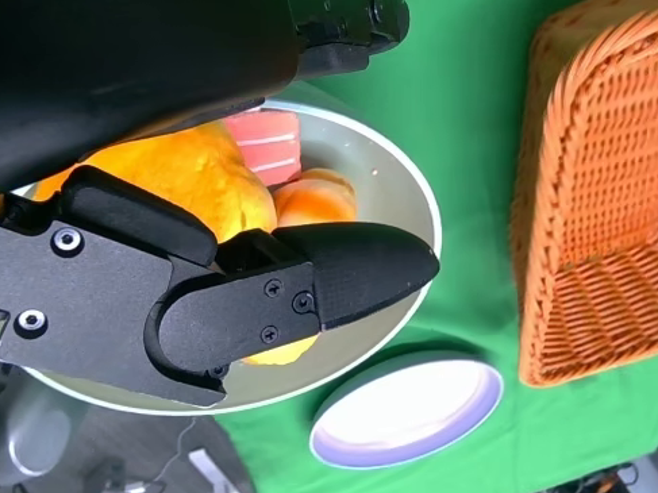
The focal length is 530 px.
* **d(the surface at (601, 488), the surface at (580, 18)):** 116.8 inches
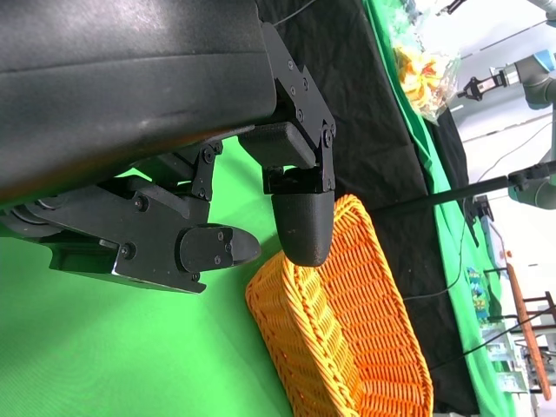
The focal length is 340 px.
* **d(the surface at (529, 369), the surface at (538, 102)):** 31.9 inches
